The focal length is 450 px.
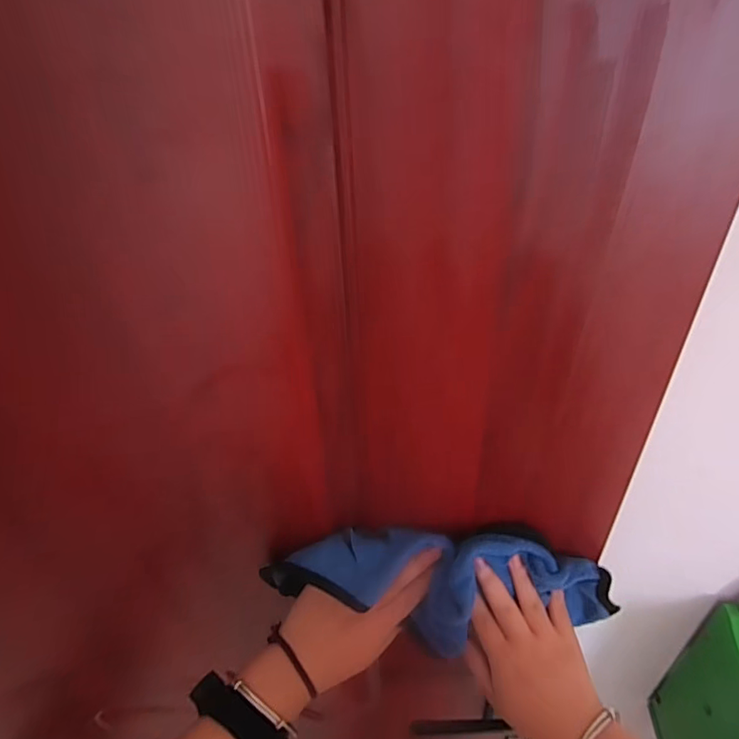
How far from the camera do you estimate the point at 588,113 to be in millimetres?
189

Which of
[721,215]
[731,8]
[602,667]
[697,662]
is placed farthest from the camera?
[602,667]

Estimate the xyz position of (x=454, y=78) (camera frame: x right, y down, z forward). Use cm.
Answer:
(3.7, -12.6, 18.6)

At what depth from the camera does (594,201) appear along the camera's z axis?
0.209 m

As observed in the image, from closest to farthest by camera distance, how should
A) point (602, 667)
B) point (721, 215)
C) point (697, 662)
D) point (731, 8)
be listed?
point (731, 8) → point (721, 215) → point (697, 662) → point (602, 667)

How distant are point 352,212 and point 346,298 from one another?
4.9 centimetres

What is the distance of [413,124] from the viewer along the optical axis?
0.653ft

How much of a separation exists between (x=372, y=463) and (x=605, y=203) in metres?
0.221

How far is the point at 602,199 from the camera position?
0.208 metres

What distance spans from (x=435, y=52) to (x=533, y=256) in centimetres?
10.5

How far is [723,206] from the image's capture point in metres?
0.206

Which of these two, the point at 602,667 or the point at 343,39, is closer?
the point at 343,39

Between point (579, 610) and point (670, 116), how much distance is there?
381mm

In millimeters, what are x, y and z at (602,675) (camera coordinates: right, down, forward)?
(580, 758, 1127)

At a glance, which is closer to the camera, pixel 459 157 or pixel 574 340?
pixel 459 157

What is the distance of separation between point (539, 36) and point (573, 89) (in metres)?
0.026

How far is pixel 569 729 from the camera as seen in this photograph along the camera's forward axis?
1.135 ft

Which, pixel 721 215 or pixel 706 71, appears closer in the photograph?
pixel 706 71

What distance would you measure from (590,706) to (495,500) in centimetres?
18.1

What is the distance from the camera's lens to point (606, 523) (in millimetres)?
347

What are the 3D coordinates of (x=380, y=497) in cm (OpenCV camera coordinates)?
(0.9, 9.6, 34.8)

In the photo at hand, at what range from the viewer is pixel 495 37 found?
0.578 ft

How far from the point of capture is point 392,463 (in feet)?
1.073
